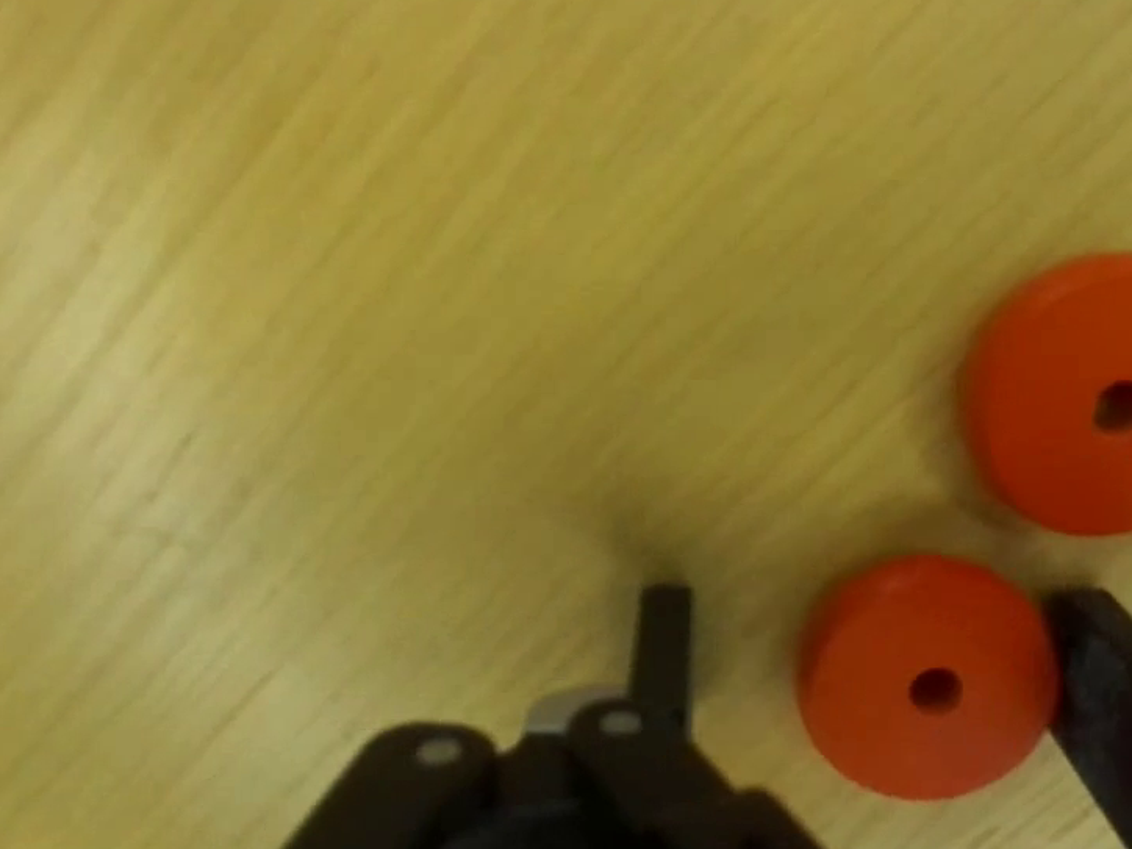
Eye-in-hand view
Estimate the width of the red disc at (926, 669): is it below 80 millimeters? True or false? true
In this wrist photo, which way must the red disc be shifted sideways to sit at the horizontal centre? left
